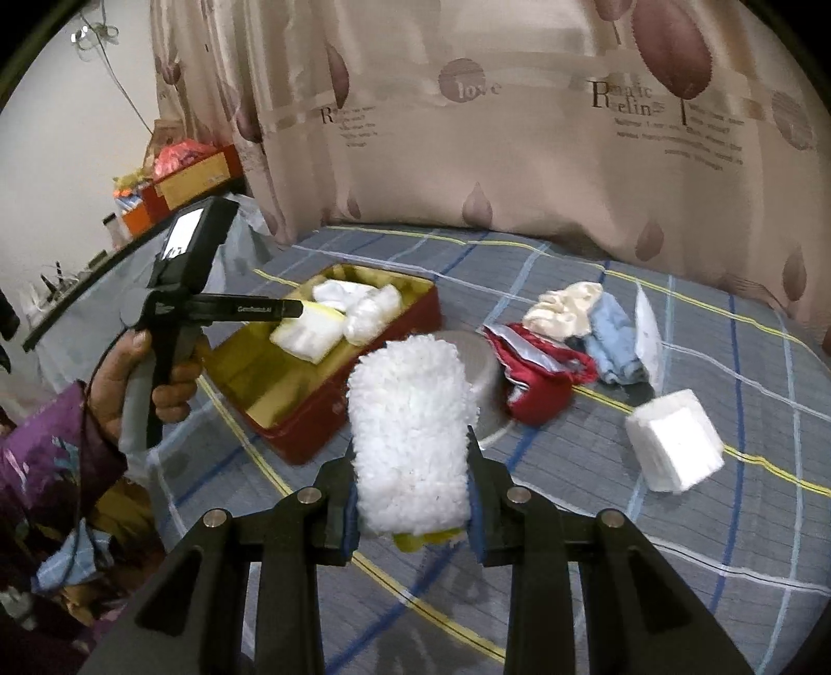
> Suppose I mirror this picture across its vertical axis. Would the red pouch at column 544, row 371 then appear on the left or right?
left
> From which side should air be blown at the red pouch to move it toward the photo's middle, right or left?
right
